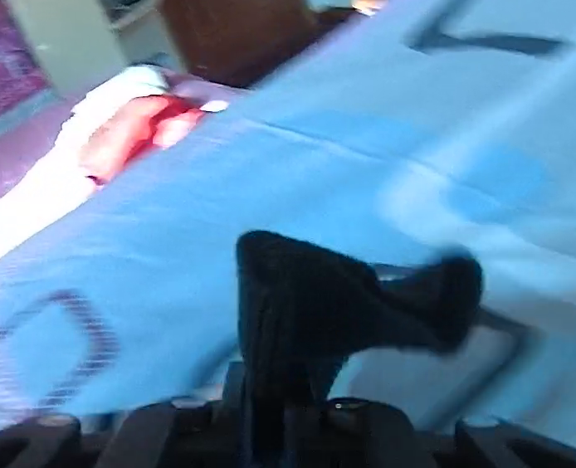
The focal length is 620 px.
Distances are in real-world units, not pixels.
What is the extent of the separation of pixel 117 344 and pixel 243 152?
0.519ft

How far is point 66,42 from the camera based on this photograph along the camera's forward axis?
7.807ft

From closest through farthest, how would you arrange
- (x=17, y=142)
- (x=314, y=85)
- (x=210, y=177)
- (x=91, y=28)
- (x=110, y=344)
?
(x=110, y=344)
(x=210, y=177)
(x=314, y=85)
(x=17, y=142)
(x=91, y=28)

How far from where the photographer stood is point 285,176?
1.110 feet

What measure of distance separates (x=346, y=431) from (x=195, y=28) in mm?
3204

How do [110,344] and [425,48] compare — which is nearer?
[110,344]

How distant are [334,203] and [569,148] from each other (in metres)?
0.114

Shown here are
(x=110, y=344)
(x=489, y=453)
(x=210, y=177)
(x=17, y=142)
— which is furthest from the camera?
(x=17, y=142)

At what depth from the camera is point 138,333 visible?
275mm

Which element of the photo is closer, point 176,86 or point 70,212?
point 70,212

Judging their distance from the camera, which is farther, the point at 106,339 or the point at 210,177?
the point at 210,177

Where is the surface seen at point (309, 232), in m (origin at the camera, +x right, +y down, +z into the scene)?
(0.010, -0.001, 0.286)

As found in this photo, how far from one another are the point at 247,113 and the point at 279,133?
5.8 centimetres

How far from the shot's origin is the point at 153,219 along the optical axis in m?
0.354

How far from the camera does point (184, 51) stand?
3061 mm

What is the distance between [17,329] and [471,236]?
24.0 cm

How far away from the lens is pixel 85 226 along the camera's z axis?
15.22 inches

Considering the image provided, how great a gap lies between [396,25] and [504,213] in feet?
0.881

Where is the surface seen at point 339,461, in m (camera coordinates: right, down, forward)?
(0.008, 0.036, 0.092)

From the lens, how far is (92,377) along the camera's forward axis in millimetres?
260

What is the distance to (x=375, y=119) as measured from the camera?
1.150ft

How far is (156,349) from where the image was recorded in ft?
0.852

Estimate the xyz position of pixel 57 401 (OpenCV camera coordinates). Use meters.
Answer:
(-0.102, 0.074, 0.255)
